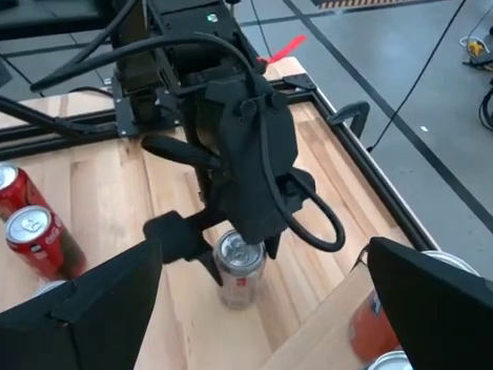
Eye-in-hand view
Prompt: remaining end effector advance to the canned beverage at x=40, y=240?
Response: roughly 27.0 centimeters

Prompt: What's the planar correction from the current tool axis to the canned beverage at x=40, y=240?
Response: left 25.1 centimeters; down 14.5 centimeters

